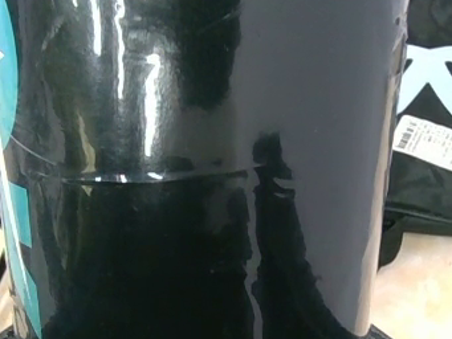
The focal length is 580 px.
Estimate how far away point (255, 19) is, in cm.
6.8
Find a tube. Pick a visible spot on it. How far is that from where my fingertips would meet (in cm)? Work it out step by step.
Where the fingertips would meet: pixel (197, 317), depth ~ 14.9 cm
Tube: pixel (194, 35), depth ~ 6.7 cm
Ahead = object depth - fingertip depth = 6.7 - 14.9 = -8.2 cm
Right of the fingertips ~ 0.2 cm
Down from the fingertips ~ -4.4 cm
Straight-line distance = sqrt(ahead**2 + right**2 + down**2) = sqrt((-8.2)**2 + 0.2**2 + (-4.4)**2) = 9.3 cm
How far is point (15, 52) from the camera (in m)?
0.074
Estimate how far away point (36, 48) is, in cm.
7.1
